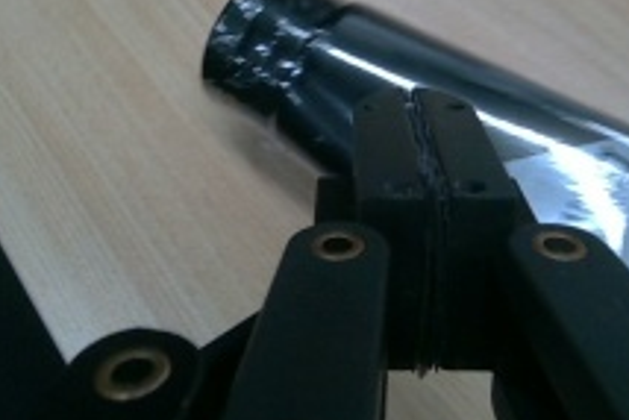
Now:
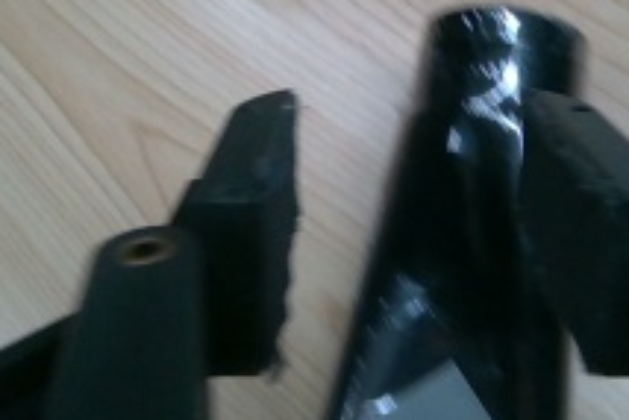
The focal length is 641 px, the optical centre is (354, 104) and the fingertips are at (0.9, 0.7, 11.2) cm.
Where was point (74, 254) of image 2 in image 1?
[180, 83]
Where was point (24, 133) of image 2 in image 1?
out of view
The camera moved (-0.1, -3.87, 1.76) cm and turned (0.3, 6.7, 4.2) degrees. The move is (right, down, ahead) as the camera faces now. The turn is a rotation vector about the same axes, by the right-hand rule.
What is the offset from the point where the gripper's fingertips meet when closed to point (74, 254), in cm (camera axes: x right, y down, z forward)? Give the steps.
In image 1: (180, 83)
Lens distortion: small
Corrected for the turn = (180, 83) rotated by (-0.3, -6.7, -4.2) degrees = (96, 102)
Disparity in y = 102 − 254 = -152 px
Pixels from centre = 102 − 104 = -2 px
Depth = (focal length × move down − pixels from centre × move ahead) ÷ disparity = (641 × (-3.87) − (-2) × 1.76) ÷ (-152) = (-2480.67 − (-3.52)) ÷ (-152) = -2477.15 ÷ (-152) = 16.3 cm
Right of the camera = (x − centre x) × depth ÷ focal length = (74 − 354) × 16.3 ÷ 641 = -7.1 cm
Down from the camera = (y − centre y) × depth ÷ focal length = (254 − 104) × 16.3 ÷ 641 = 3.8 cm
Offset = (right, down, depth) − fingertips = (-7.1, 3.8, 16.3) − (0.9, 0.7, 11.2) = (-8.0, 3.1, 5.1) cm
Between the fingers? no
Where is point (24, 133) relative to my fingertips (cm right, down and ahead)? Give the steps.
In image 1: out of view, so can't triangulate
Depth by eye ≈ 17.8 cm
Right of the camera = (x − centre x) × depth ÷ focal length = (24 − 354) × 17.8 ÷ 641 = -9.2 cm
Down from the camera = (y − centre y) × depth ÷ focal length = (133 − 104) × 17.8 ÷ 641 = 0.8 cm
Offset = (right, down, depth) − fingertips = (-9.2, 0.8, 17.8) − (0.9, 0.7, 11.2) = (-10.1, 0.1, 6.6) cm
Between the fingers? no
